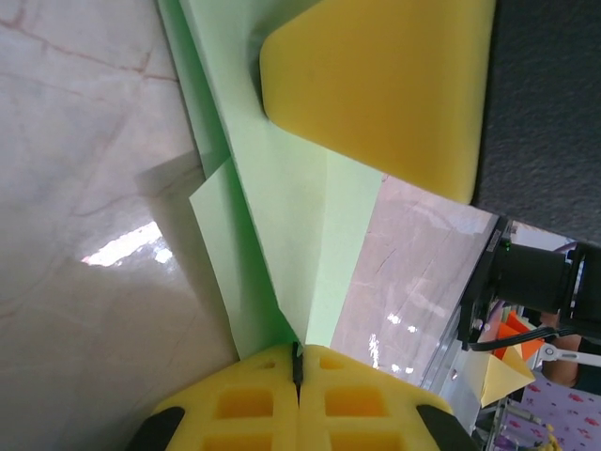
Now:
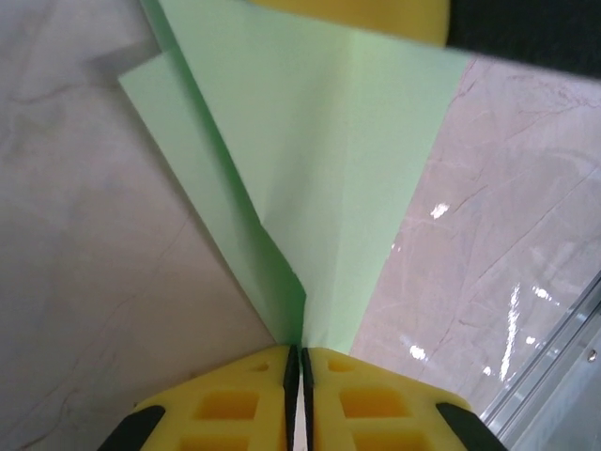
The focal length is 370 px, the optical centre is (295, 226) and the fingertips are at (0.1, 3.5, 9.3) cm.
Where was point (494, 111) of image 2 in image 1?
[401, 191]
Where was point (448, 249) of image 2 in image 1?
[372, 303]
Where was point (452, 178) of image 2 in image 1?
[376, 245]
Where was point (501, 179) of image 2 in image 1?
[404, 242]
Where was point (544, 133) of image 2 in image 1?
[427, 204]
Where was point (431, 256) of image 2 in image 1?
[362, 311]
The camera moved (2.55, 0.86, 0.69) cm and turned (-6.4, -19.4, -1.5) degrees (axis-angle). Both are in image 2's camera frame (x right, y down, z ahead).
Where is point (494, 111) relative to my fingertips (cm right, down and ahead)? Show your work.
Match in image 1: (401, 191)
Lens distortion: small
With the camera's turn undone = (401, 191) rotated by (6.4, 19.4, 1.5) degrees = (564, 143)
Parallax in x = 564 − 494 = 70 px
Pixels from centre = 564 − 295 = 269 px
Depth = (focal length × move right − pixels from centre × move ahead) ÷ parallax = (370 × 2.55 − 269 × 0.69) ÷ 70 = (943.5 − 185.61) ÷ 70 = 757.89 ÷ 70 = 10.8 cm
Right of the camera = (x − centre x) × depth ÷ focal length = (494 − 295) × 10.8 ÷ 370 = 5.8 cm
Down from the camera = (y − centre y) × depth ÷ focal length = (111 − 226) × 10.8 ÷ 370 = -3.4 cm
Offset = (right, down, depth) − fingertips = (5.8, -3.4, 10.8) − (0.1, 3.5, 9.3) = (5.7, -6.9, 1.5) cm
Is that point where the fingertips would close? no
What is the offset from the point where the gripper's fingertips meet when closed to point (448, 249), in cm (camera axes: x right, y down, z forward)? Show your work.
Match in image 1: (372, 303)
Lens distortion: small
With the camera's turn undone = (372, 303) rotated by (6.4, 19.4, 1.5) degrees = (514, 272)
Parallax in x = 514 − 448 = 66 px
Pixels from centre = 514 − 295 = 219 px
Depth = (focal length × move right − pixels from centre × move ahead) ÷ parallax = (370 × 2.55 − 219 × 0.69) ÷ 66 = (943.5 − 151.11) ÷ 66 = 792.39 ÷ 66 = 12.0 cm
Right of the camera = (x − centre x) × depth ÷ focal length = (448 − 295) × 12.0 ÷ 370 = 5.0 cm
Down from the camera = (y − centre y) × depth ÷ focal length = (249 − 226) × 12.0 ÷ 370 = 0.7 cm
Offset = (right, down, depth) − fingertips = (5.0, 0.7, 12.0) − (0.1, 3.5, 9.3) = (4.9, -2.8, 2.7) cm
Is that point where the fingertips would close? no
